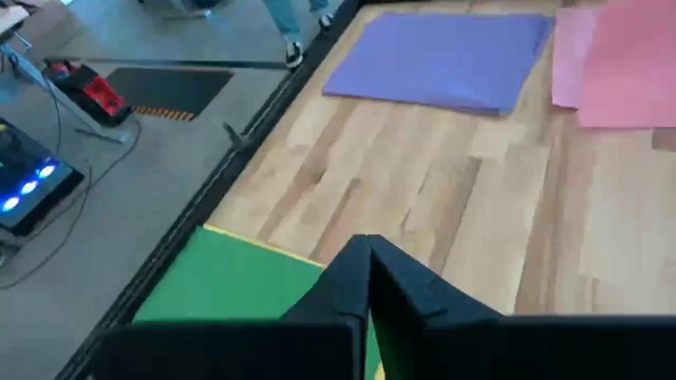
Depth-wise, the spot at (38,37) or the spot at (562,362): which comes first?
the spot at (562,362)
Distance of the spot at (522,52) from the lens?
~50.3 centimeters
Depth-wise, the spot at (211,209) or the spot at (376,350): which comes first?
the spot at (376,350)
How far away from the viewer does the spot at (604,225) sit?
~33.2 centimeters
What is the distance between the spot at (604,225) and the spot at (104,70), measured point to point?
~413.5 centimeters
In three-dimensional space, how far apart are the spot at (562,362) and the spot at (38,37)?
~558.3 centimeters
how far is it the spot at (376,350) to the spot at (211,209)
~31.8 centimeters
